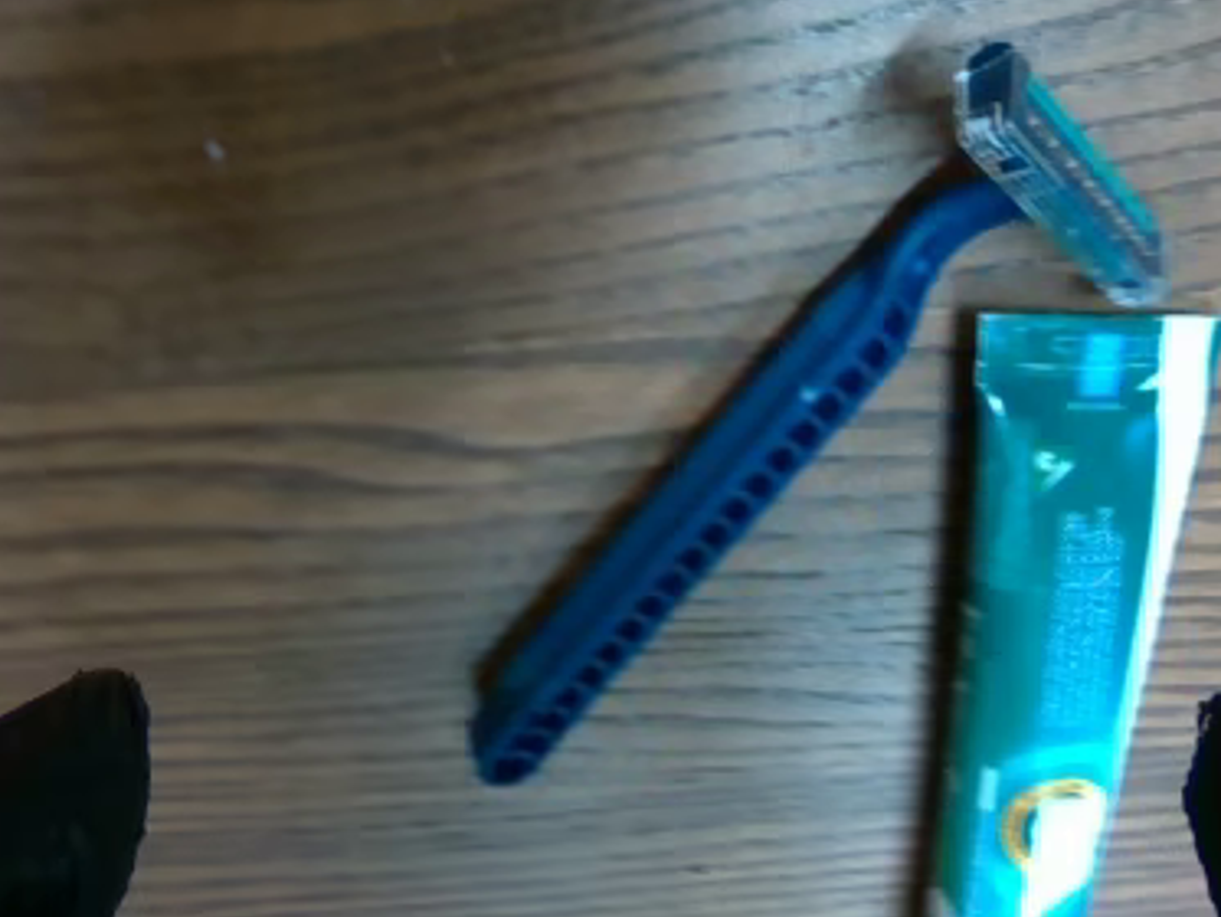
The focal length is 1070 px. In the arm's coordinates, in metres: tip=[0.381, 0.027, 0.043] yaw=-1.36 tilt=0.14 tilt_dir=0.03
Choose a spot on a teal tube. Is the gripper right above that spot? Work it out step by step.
Teal tube: pixel (1091, 381)
Where the gripper would land: (666, 493)
Offset right in the picture: about 0.054 m
Offset up in the picture: about 0.016 m
Picture right, in the arm's axes = (cos(yaw), sin(yaw)) = (cos(-1.36), sin(-1.36)) = (0.209, -0.978)
Picture up, in the arm's axes = (-sin(yaw), cos(yaw)) = (0.978, 0.209)
Move = offset right * picture right + offset up * picture up = 0.054 * (0.209, -0.978) + 0.016 * (0.978, 0.209) = (0.027, -0.049) m
Target = tip + move = (0.381, 0.027) + (0.027, -0.049) = (0.408, -0.022) m
Length of the move = sqrt(0.027^2 + (-0.049)^2) = 0.056 m
Lined up (within 0.02 m)? 0.056 >= 0.02, so no
